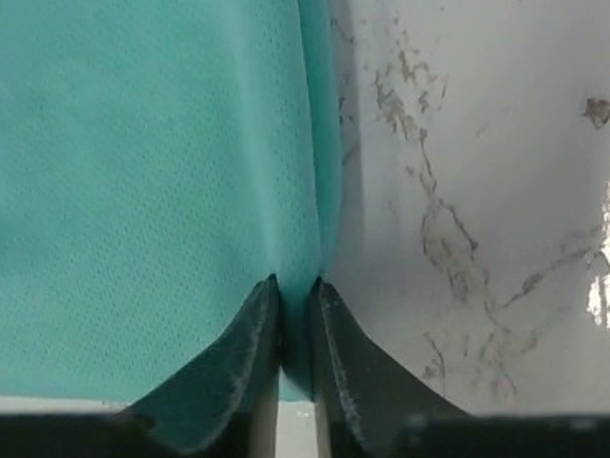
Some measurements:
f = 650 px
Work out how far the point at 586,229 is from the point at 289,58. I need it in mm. About 70 mm.
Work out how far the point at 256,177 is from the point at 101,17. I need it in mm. About 52 mm.
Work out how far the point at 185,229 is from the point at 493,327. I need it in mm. About 73 mm.
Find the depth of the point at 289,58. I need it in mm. About 134 mm.
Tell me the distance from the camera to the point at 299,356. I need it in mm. About 148 mm.
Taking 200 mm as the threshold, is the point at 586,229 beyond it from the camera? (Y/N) N.
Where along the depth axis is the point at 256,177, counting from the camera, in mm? About 143 mm.
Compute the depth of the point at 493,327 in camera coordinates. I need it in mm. About 141 mm.
